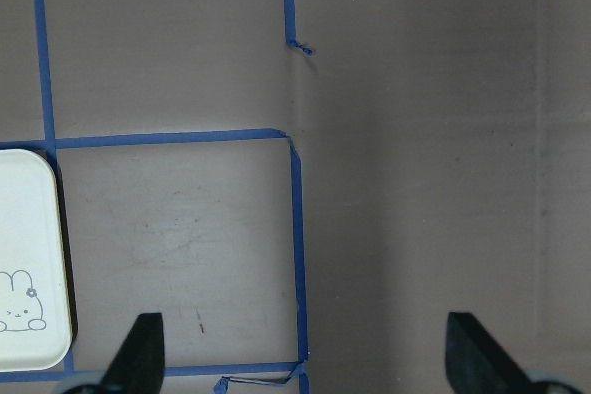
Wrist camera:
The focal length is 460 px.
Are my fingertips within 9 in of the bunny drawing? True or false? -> False.
